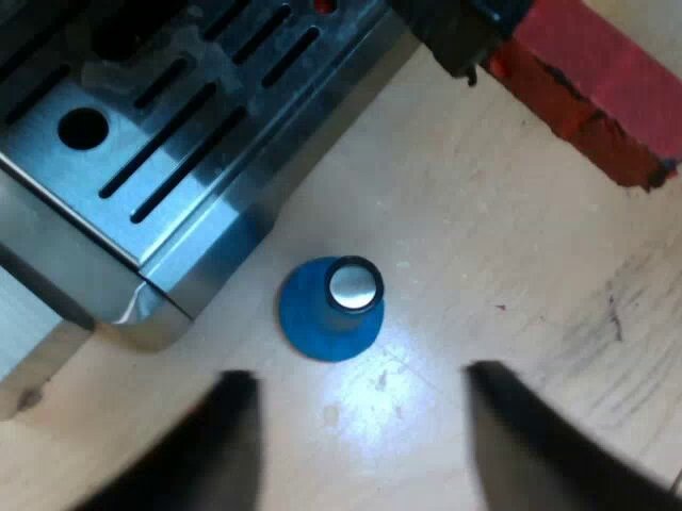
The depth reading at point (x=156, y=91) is 10.5 inches.
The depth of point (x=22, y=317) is 9.6 inches.
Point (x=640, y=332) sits 13.4 inches from the camera.
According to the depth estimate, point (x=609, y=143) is 5.5 inches from the camera.
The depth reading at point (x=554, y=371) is 12.9 inches.
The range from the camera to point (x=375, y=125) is 13.4 inches.
